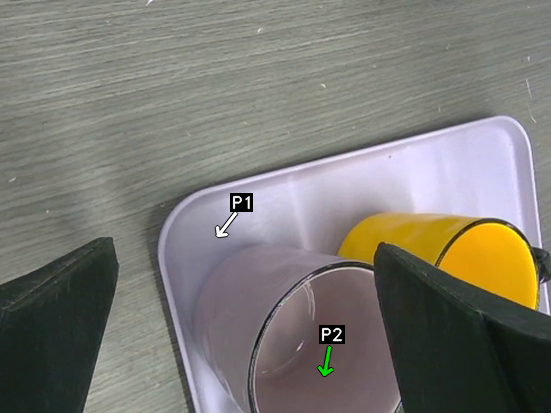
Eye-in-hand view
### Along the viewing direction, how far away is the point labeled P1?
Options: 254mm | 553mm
254mm

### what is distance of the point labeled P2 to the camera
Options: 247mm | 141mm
247mm

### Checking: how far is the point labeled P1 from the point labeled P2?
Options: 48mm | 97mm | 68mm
97mm

